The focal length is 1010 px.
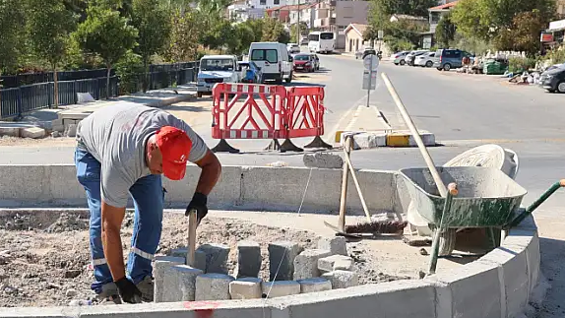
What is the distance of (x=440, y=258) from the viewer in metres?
8.89

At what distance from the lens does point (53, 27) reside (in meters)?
28.4

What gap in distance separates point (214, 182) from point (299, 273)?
123 cm

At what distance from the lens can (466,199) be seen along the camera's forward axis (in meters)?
8.27

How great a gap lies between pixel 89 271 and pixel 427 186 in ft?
11.3

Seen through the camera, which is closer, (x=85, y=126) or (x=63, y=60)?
(x=85, y=126)

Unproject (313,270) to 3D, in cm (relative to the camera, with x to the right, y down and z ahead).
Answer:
(24, 88, 795)

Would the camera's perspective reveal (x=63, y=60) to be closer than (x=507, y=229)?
No

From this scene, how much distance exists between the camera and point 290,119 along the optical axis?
19.9 meters

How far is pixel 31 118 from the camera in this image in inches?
1044

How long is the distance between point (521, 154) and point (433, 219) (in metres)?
11.1

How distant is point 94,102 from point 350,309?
27121 millimetres

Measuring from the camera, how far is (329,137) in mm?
21972

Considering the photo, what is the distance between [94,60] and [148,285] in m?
31.6

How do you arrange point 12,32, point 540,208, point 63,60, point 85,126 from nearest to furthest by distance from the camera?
point 85,126 < point 540,208 < point 12,32 < point 63,60

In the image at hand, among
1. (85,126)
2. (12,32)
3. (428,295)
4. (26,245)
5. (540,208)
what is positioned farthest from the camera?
(12,32)

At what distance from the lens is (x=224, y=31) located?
77658 millimetres

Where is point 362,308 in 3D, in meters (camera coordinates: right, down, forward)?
(0.47, 0.88, 5.94)

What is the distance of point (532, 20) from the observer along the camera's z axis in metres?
69.2

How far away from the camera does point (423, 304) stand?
619cm

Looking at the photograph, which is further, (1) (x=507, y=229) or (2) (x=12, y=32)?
(2) (x=12, y=32)

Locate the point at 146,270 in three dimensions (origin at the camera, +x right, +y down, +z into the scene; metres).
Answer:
(-1.02, 0.83, 7.46)

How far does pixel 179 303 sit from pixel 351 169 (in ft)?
17.5
